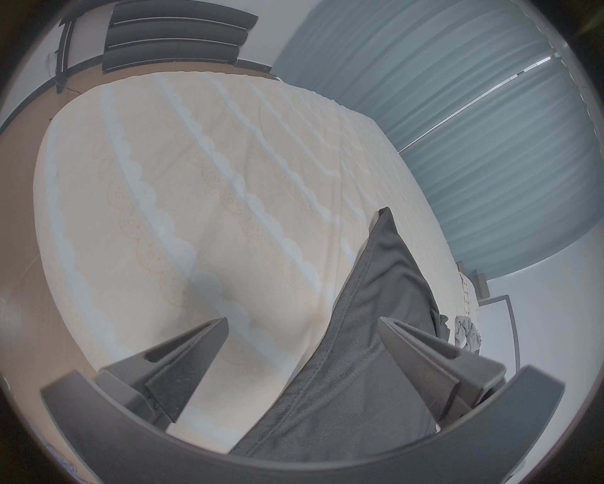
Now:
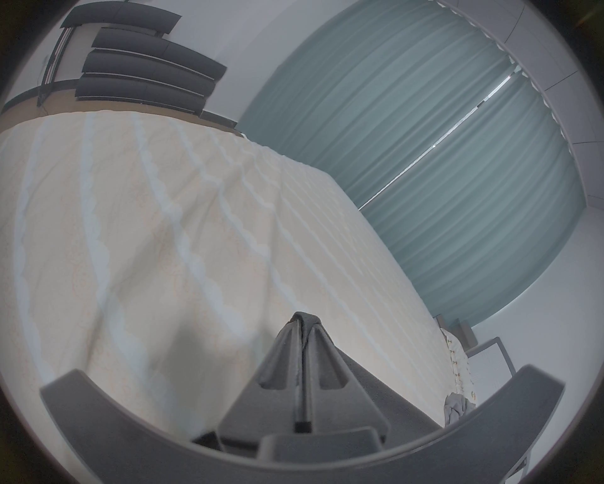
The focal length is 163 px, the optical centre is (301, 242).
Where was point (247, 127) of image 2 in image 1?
[282, 70]
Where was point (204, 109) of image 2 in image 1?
[238, 57]
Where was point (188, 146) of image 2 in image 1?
[308, 107]
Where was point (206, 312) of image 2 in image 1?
[360, 192]
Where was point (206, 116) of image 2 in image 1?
[241, 64]
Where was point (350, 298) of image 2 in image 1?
[401, 208]
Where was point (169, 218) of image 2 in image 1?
[333, 152]
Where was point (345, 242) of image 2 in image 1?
[394, 177]
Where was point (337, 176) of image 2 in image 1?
[378, 120]
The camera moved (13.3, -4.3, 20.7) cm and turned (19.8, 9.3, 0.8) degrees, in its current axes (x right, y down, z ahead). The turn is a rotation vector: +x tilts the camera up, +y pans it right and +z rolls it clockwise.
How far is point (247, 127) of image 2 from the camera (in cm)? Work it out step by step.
Same point in image 1: (282, 70)
Lens distortion: too large to triangulate
Depth ~ 155.6 cm
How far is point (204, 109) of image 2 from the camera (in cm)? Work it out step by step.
Same point in image 1: (238, 57)
Lens distortion: too large to triangulate
Depth ~ 122.9 cm
